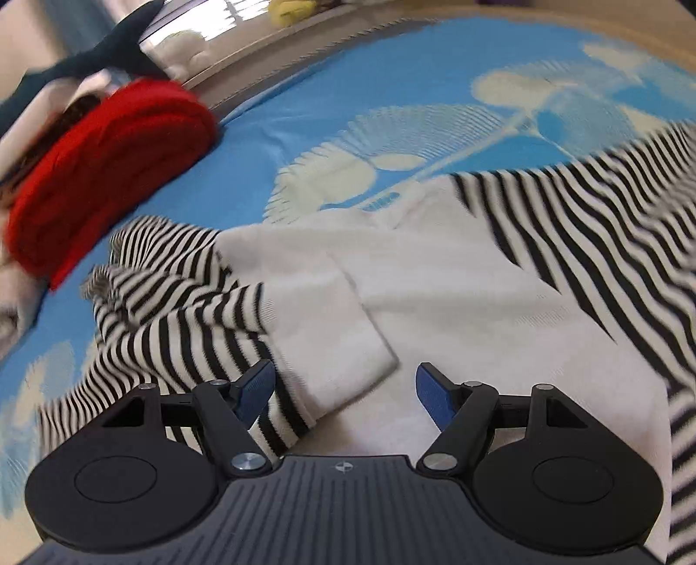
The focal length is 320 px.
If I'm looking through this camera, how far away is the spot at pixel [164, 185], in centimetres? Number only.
58.5
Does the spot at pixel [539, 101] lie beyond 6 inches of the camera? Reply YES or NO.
YES.
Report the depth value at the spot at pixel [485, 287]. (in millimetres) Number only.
161
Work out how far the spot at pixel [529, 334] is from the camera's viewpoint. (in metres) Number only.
0.142
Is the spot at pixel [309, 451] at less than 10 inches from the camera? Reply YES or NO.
YES.
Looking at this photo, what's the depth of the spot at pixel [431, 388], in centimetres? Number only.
11.3
